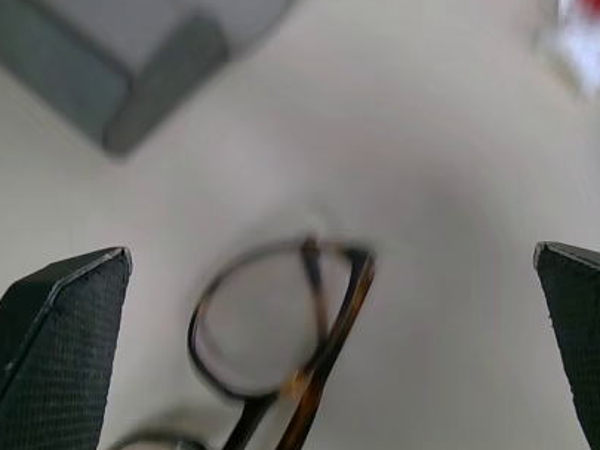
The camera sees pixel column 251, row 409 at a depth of 166 mm.
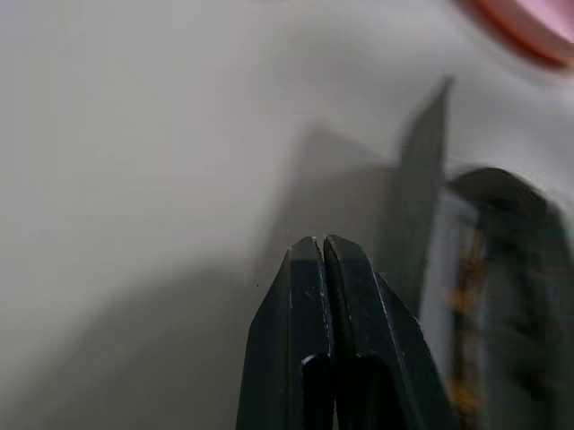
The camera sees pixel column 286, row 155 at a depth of 146 mm.
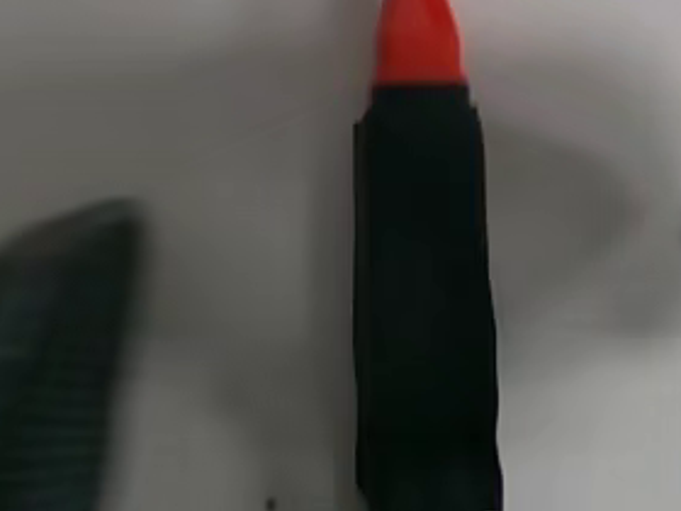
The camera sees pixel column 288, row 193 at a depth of 103 mm.
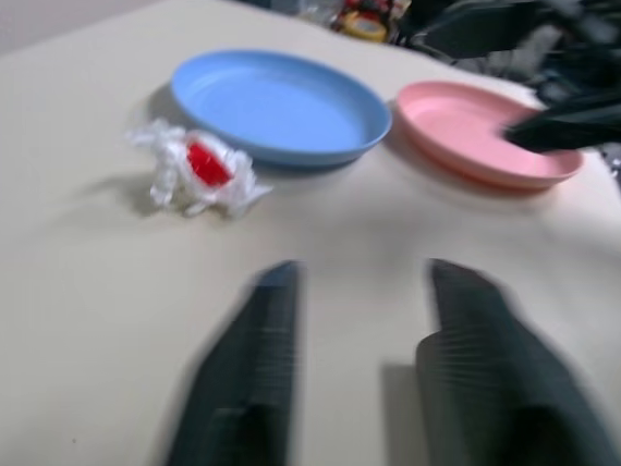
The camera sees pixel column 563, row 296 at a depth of 287 mm.
